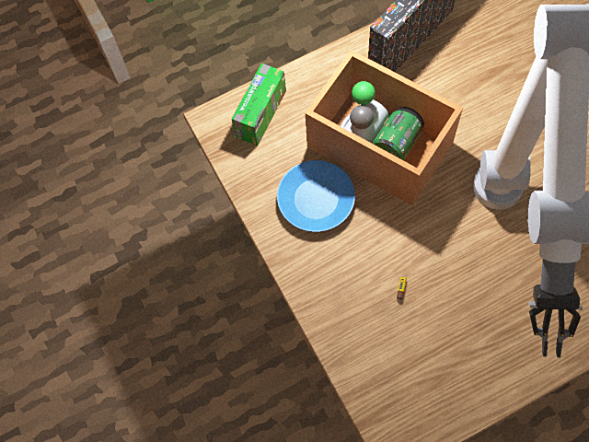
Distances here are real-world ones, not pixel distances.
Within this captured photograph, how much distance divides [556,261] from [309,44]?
6.682 feet

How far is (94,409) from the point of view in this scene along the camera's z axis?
2.791m

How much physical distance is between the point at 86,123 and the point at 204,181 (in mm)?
525

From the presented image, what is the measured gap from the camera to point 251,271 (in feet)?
9.678

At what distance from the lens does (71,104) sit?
3.235 meters

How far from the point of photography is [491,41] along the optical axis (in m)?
2.189

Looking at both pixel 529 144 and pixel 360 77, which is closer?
pixel 529 144

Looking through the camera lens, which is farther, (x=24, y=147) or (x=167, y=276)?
(x=24, y=147)

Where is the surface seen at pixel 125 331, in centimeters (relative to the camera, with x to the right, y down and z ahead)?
(-57.6, 37.5, 288.7)

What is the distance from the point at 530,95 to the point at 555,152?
0.665 ft

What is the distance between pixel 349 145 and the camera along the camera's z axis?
1.950 m

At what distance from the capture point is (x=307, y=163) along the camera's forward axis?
6.737ft

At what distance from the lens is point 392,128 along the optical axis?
1.996m

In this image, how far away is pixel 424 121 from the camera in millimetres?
2051

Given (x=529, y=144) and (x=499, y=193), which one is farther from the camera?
(x=499, y=193)

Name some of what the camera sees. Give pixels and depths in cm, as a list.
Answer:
- plate (316, 195): 204.1 cm
- ball (362, 117): 196.3 cm

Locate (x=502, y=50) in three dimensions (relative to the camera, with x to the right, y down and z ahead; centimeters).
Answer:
(53.7, -43.9, 217.8)

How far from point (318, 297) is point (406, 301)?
0.657ft
